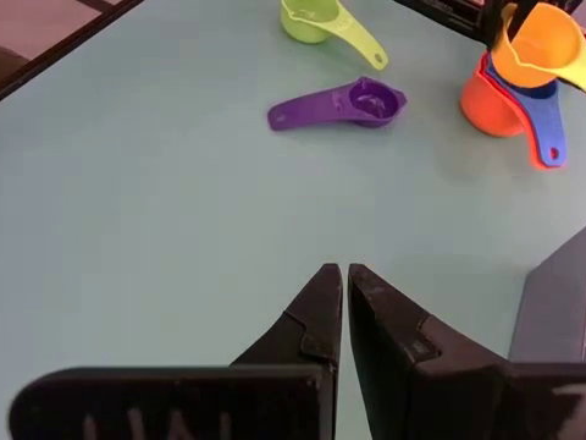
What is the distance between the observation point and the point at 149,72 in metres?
0.373

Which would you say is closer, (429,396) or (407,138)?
(429,396)

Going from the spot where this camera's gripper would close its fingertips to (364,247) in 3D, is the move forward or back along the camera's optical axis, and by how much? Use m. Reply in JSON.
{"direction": "forward", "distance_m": 0.208}

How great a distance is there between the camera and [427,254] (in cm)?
32.2

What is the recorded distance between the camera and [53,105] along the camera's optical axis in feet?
1.106

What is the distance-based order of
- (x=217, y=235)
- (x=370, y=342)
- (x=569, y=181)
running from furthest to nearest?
(x=569, y=181) > (x=217, y=235) > (x=370, y=342)

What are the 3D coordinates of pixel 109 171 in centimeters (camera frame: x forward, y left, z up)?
(31.5, 14.2, 3.7)

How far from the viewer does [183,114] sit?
1.166 ft

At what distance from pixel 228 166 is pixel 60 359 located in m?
0.179

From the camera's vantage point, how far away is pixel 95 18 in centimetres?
39.8

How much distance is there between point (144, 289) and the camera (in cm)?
27.5

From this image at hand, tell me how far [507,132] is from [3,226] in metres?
0.442

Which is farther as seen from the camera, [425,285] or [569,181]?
[569,181]

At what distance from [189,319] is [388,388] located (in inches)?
8.73

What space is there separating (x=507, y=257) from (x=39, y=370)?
0.351m

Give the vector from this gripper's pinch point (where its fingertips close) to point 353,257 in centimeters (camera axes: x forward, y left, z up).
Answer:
(20.3, -3.2, -1.1)

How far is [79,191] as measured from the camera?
0.994ft

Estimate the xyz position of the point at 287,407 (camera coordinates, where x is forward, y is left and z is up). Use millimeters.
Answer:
(35, 0, -16)

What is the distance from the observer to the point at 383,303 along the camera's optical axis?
0.079 m

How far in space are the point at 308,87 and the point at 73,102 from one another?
0.210 metres

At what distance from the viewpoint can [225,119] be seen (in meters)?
0.360

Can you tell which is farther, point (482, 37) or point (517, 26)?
point (482, 37)

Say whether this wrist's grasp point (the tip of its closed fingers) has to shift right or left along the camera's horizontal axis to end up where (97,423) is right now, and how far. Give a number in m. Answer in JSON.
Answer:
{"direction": "left", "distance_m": 0.034}

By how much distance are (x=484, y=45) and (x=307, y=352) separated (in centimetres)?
53.7

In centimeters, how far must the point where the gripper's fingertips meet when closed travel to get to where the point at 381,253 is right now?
21.5

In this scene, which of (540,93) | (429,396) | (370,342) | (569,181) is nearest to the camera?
(429,396)

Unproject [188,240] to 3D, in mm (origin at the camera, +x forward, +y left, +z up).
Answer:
(297, 76, -15)
